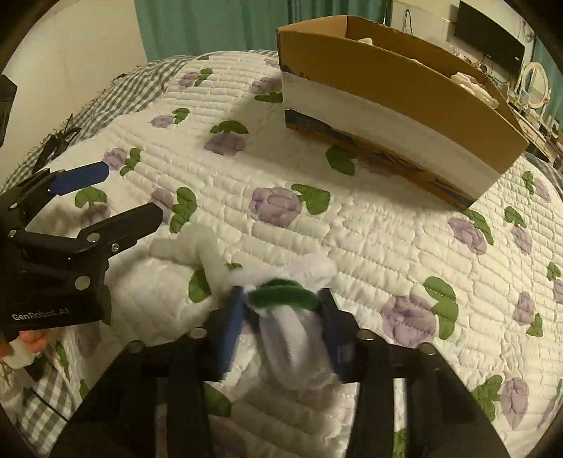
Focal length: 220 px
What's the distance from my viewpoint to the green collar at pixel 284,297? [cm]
10.5 cm

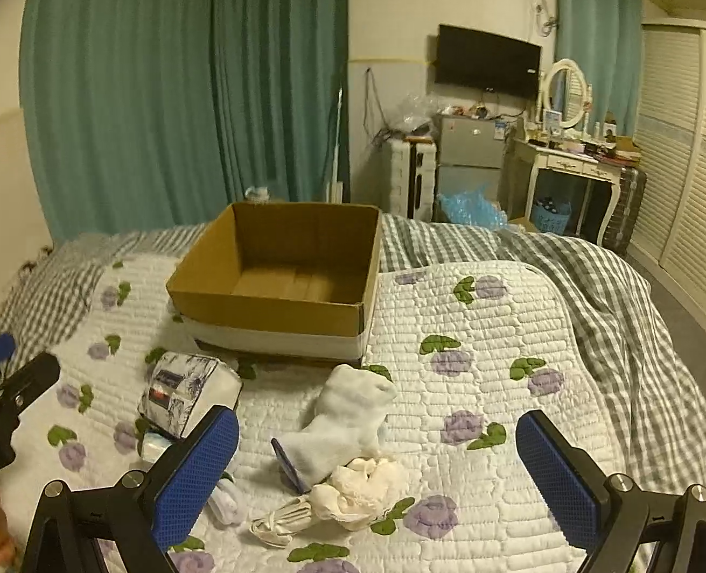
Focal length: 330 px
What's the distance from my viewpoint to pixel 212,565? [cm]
18.1 cm

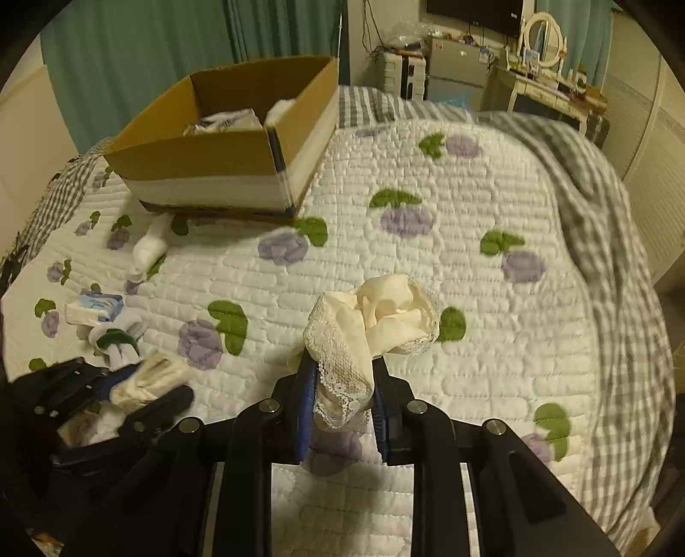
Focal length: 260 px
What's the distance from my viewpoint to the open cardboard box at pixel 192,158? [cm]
16.8 cm

